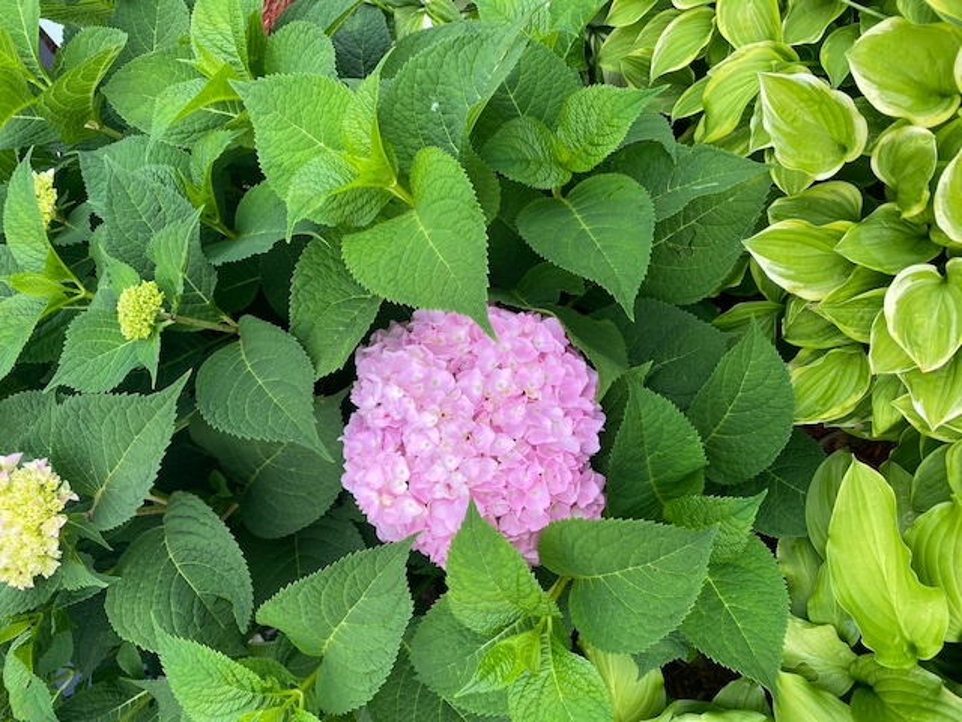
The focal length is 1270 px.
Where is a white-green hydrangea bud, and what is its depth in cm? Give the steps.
Location: (45, 194)
Endpoints: (42, 172), (48, 226)
Apparent span = √((48 - 42)² + (226 - 172)²) = 54 px
Actual span ≈ 3.5 cm
Distance = focal length · actual span / apparent span = 1270 · 3.5 / 54 = 82.3 cm
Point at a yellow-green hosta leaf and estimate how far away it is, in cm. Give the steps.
Location: (881, 573)
Endpoints: (845, 474), (914, 664)
Apparent span = √((914 - 845)² + (664 - 474)²) = 202 px
Actual span ≈ 12.3 cm
Distance = focal length · actual span / apparent span = 1270 · 12.3 / 202 = 77.3 cm
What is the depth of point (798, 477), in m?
0.83
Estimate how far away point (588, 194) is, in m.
0.77
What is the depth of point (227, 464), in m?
0.84
